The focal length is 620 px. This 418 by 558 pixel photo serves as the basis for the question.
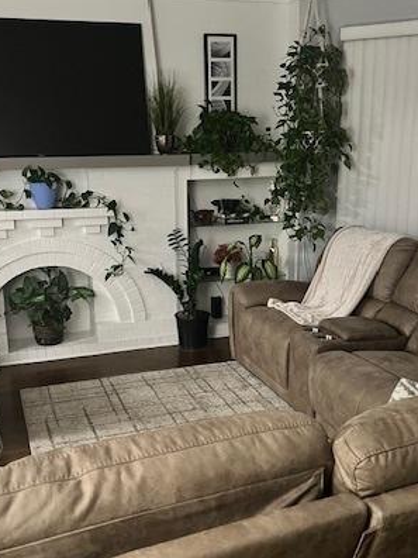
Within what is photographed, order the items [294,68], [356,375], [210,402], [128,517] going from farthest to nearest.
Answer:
1. [294,68]
2. [210,402]
3. [356,375]
4. [128,517]

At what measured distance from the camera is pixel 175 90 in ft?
15.4

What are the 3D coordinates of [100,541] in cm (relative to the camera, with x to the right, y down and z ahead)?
(-21, 51, 122)

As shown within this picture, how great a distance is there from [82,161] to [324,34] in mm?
1993

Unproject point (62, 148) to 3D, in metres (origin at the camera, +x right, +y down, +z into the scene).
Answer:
(-1.02, -0.91, 4.37)

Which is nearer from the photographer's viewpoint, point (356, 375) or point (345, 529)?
point (345, 529)

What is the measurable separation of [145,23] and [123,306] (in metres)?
2.06

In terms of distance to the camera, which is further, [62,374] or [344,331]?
[62,374]

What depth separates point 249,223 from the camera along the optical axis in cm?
502

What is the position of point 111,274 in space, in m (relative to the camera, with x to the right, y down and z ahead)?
(-0.72, -0.04, 4.61)

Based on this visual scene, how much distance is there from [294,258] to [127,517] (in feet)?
13.0

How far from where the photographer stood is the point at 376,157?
4.68 m

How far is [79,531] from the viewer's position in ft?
3.91

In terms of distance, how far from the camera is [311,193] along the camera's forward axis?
460 cm

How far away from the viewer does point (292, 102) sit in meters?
4.59

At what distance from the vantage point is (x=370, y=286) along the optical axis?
3.88 m

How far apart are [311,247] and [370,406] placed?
2.45 metres

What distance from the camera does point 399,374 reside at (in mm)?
2949

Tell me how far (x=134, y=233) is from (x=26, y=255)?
794mm

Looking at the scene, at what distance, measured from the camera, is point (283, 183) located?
4.60 meters

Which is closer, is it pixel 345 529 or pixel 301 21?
pixel 345 529

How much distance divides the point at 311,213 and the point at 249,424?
3.71 meters

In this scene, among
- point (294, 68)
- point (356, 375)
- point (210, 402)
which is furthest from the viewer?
point (294, 68)
